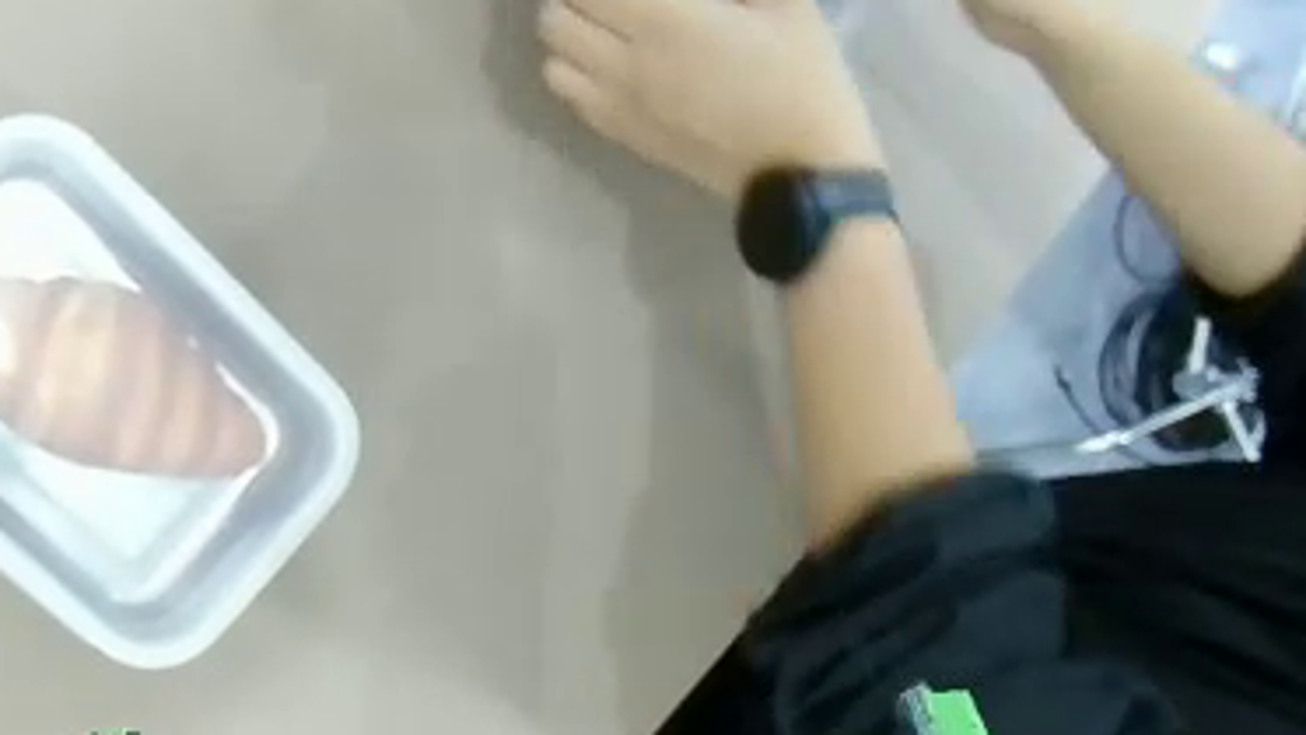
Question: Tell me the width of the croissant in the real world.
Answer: 6.6 centimetres

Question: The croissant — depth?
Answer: 45.3 centimetres

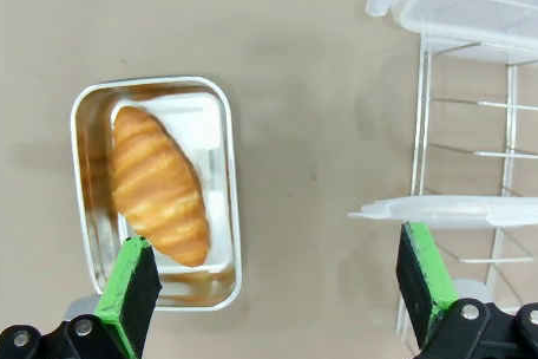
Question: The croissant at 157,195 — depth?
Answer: 32.7 centimetres

